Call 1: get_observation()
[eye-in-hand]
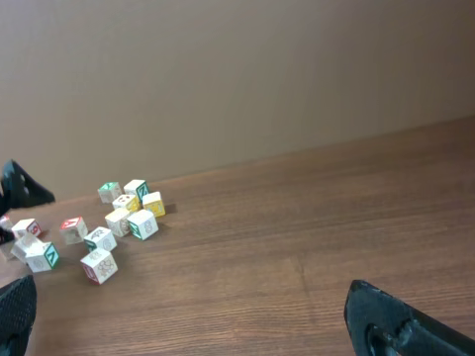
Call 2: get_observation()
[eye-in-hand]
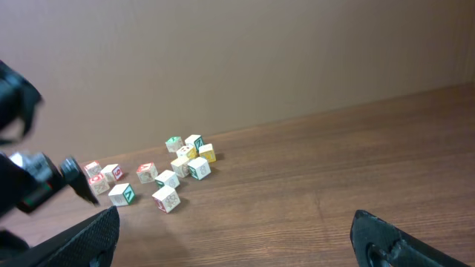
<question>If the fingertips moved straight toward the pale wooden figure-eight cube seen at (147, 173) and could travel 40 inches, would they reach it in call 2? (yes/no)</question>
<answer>yes</answer>
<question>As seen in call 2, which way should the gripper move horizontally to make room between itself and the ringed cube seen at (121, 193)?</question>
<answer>right</answer>
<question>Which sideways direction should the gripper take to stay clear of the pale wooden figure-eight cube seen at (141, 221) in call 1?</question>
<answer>right</answer>
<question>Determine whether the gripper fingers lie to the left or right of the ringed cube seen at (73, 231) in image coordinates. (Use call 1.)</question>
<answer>right</answer>
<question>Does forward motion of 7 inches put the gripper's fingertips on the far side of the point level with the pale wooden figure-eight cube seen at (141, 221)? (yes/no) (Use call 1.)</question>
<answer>no</answer>
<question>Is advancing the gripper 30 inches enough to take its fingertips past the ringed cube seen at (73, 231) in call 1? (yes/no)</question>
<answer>yes</answer>
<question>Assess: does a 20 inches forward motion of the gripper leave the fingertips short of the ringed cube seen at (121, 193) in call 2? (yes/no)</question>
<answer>no</answer>
